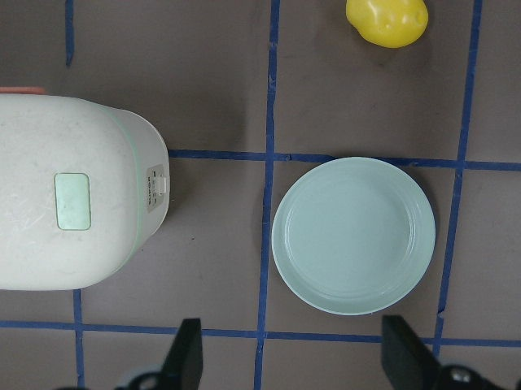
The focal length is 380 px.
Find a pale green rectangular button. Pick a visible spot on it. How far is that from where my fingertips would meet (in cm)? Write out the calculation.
Where the fingertips would meet: at (290, 333), depth: about 16.0 cm
Pale green rectangular button: at (73, 191), depth: about 29.1 cm
Forward = object depth - fingertip depth = 29.1 - 16.0 = 13.1 cm
Right of the fingertips: about -16.0 cm
Down from the fingertips: about -6.1 cm
Straight-line distance = sqrt(forward^2 + right^2 + down^2) = sqrt(13.1^2 + (-16.0)^2 + (-6.1)^2) = 21.6 cm
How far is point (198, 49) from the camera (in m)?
0.450
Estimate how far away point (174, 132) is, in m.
0.465
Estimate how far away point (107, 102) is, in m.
0.460
